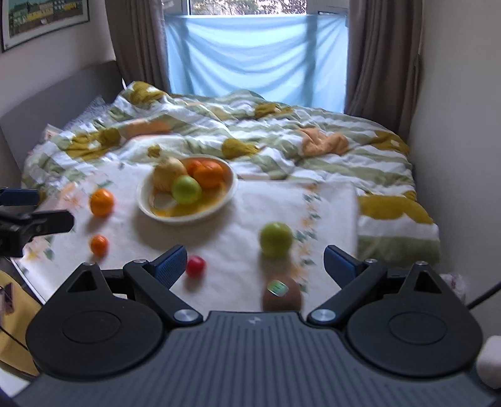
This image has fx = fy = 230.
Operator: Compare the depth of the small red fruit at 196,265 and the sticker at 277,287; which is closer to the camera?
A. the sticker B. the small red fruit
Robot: A.
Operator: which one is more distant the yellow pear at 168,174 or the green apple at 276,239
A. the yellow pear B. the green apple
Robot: A.
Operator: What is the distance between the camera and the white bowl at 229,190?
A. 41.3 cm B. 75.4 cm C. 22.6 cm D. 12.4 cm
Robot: A.
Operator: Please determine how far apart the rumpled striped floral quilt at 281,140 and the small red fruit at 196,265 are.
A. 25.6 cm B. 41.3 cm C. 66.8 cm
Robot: C.
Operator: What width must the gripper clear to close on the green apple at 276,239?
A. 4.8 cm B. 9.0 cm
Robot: A.
